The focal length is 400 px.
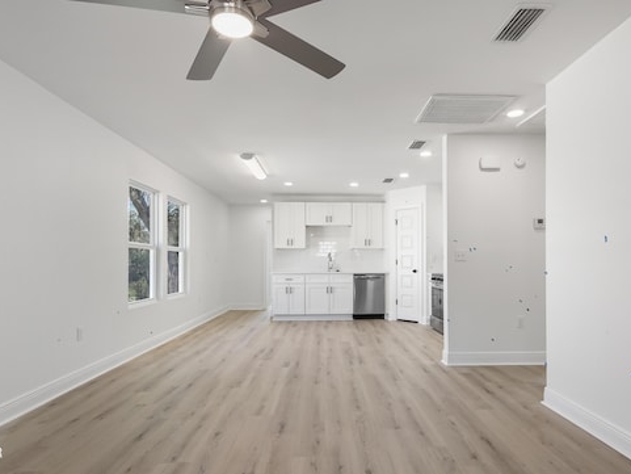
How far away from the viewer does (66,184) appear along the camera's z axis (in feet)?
11.6

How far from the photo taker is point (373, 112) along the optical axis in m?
3.55

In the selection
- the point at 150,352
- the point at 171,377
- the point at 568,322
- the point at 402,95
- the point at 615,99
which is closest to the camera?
the point at 615,99

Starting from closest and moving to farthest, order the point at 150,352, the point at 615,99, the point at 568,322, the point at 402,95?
the point at 615,99 → the point at 568,322 → the point at 402,95 → the point at 150,352

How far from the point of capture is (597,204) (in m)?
2.40

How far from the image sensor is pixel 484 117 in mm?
3559

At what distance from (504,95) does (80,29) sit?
2936 mm

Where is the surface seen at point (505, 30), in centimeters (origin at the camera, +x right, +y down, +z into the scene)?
(110, -118, 225)

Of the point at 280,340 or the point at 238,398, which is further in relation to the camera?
the point at 280,340

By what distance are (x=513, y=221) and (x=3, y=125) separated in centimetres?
438

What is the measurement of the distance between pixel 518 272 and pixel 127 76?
154 inches

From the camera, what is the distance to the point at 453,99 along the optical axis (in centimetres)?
319

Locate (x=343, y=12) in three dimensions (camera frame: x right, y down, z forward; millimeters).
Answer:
(152, -1198, 2153)

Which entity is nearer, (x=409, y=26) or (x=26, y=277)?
(x=409, y=26)

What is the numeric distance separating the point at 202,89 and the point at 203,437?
243 centimetres

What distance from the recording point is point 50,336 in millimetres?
3303

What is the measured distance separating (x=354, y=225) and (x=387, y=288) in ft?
4.56

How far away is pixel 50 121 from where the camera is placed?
11.0ft

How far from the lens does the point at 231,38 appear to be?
1797 millimetres

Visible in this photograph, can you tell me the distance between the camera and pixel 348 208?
26.2ft

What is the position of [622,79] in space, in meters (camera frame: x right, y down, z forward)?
(1.75, -0.90, 2.19)

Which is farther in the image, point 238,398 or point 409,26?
point 238,398

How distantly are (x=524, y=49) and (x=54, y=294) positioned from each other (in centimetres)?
387
